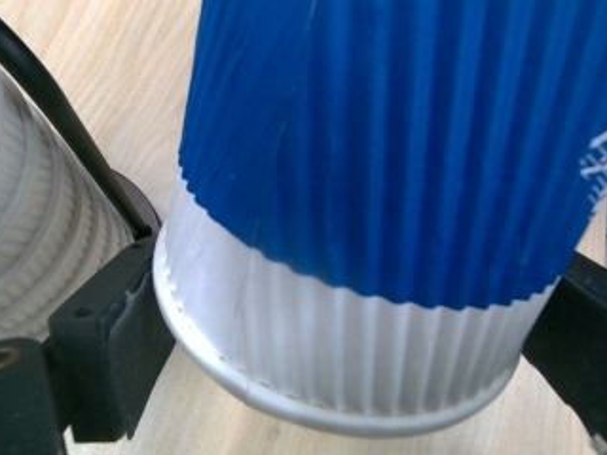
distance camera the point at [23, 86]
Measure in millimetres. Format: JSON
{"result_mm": 92}
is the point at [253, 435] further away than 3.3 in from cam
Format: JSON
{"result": true}
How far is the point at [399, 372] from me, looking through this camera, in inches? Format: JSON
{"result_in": 2.4}
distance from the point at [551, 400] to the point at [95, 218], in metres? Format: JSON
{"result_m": 0.222}
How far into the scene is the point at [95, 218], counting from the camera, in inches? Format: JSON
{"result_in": 5.6}
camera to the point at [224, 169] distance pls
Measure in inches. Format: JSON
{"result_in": 2.1}
